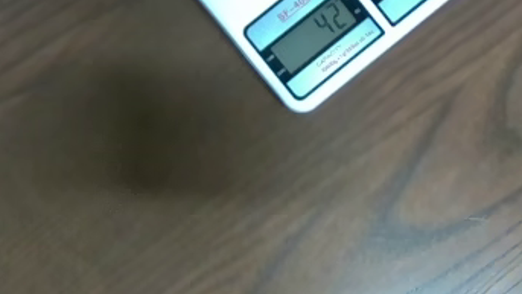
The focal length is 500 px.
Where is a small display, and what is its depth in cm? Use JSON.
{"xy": [329, 20], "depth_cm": 29.7}
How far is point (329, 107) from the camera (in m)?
0.31
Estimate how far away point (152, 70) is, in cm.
31.9
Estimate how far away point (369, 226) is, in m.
0.30
